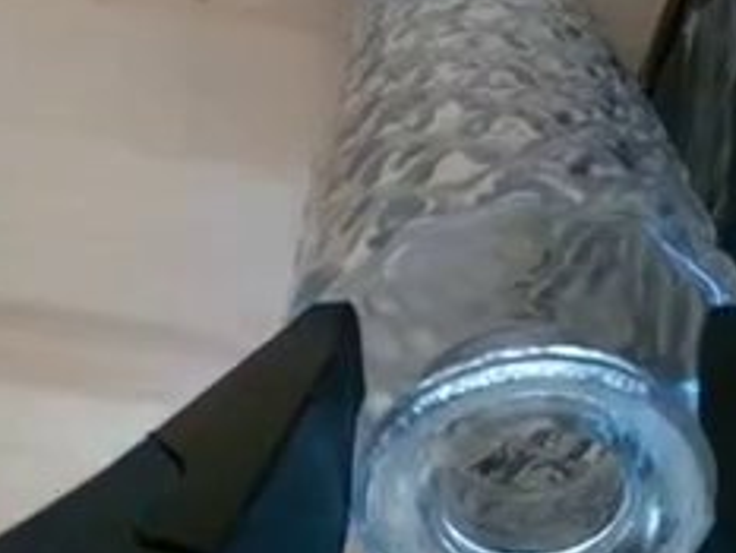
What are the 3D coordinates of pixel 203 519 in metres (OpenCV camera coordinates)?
(-0.010, 0.015, 0.066)

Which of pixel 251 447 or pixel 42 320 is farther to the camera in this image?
pixel 42 320

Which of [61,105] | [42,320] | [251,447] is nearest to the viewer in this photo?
[251,447]

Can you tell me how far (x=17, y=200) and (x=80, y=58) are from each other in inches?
1.50

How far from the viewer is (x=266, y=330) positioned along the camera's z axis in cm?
25.0

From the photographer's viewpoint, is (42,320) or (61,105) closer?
(61,105)

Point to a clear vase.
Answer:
[503, 254]

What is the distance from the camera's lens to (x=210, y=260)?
239 millimetres

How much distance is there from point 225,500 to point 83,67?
165 millimetres

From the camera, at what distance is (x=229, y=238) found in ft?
0.78

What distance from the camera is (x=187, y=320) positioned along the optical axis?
248mm

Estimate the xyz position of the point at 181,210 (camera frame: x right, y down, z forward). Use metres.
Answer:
(-0.041, -0.015, 0.232)

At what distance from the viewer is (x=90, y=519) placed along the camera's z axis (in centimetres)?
6.7

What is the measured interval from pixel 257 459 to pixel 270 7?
151mm

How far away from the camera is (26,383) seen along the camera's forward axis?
25.7cm

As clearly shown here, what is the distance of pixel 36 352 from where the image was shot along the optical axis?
25.3 centimetres

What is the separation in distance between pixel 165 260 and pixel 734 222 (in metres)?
0.13

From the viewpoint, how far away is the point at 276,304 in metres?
0.25
